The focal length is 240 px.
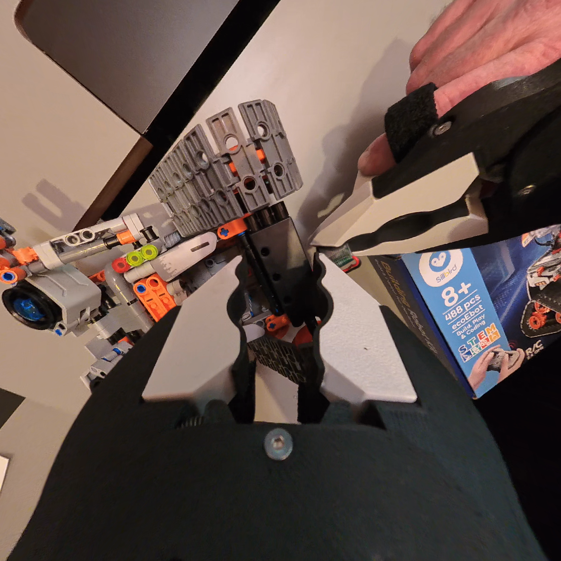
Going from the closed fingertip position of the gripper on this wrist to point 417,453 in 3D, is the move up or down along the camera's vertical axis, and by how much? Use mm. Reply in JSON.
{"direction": "down", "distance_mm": 51}

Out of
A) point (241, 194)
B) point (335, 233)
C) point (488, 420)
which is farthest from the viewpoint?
point (488, 420)

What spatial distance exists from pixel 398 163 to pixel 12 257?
0.201m

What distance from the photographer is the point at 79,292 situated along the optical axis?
13.7 centimetres

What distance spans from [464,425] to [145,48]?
0.920ft

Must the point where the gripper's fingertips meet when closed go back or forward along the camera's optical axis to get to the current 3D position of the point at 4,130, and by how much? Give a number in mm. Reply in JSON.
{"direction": "forward", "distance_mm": 23}

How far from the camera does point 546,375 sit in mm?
288

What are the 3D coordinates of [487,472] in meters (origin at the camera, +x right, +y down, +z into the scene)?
(0.042, 0.039, 0.048)

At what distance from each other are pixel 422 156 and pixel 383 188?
0.83 inches

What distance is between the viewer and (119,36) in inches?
6.75

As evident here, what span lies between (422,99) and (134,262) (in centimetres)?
16.8

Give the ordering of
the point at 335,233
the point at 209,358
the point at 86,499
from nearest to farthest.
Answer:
1. the point at 86,499
2. the point at 209,358
3. the point at 335,233

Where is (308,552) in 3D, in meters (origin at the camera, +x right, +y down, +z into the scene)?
(0.004, 0.042, 0.037)

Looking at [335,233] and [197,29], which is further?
[197,29]

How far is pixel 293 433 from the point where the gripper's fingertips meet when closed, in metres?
0.112

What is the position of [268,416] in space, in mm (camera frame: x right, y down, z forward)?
(-16, 176, 304)

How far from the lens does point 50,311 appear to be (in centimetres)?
12.9

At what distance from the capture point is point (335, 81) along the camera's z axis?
207mm

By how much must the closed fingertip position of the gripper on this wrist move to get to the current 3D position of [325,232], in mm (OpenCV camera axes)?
(30, -17, 6)

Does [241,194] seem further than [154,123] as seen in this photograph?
No

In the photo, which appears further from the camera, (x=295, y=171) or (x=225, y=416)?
(x=295, y=171)

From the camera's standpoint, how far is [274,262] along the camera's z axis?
5.20 inches

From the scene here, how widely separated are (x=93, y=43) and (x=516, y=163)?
0.891 ft

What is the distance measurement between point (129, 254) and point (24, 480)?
1.891 ft

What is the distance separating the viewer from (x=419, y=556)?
0.036 m

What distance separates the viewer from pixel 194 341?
7.7cm

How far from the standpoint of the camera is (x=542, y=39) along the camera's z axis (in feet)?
0.295
